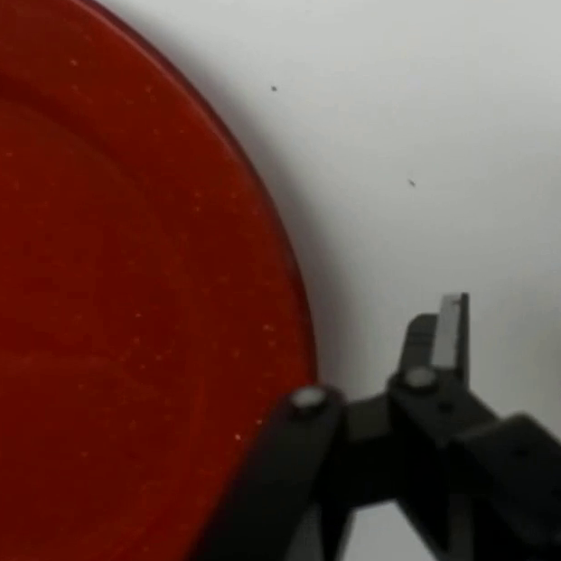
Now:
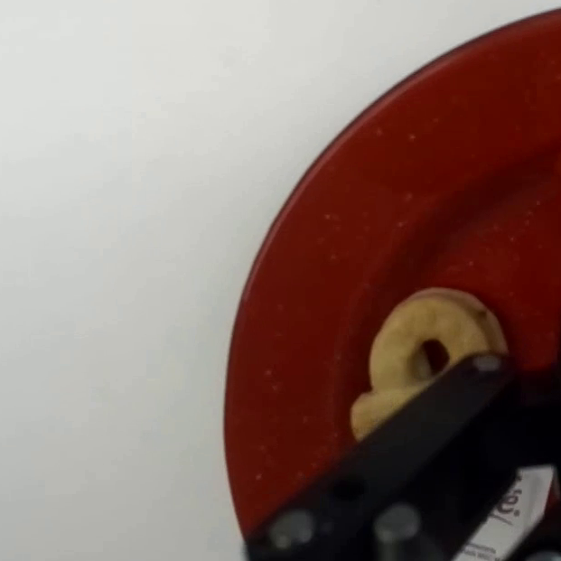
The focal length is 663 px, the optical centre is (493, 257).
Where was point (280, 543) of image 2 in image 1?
on the gripper
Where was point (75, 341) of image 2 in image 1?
out of view
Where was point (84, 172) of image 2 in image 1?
out of view
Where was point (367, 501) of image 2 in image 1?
on the gripper
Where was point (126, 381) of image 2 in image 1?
out of view
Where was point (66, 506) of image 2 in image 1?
out of view
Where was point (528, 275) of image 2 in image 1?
out of view
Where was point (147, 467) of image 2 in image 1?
out of view
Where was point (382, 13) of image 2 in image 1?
out of view
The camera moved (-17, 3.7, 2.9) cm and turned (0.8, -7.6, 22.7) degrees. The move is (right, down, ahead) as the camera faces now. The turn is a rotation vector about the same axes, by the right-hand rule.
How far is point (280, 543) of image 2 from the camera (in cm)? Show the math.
Same point in image 1: it moves with the camera, so can't triangulate
Estimated depth ≈ 8.1 cm
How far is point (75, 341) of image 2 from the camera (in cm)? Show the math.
Same point in image 1: out of view, so can't triangulate
Estimated depth ≈ 23.6 cm
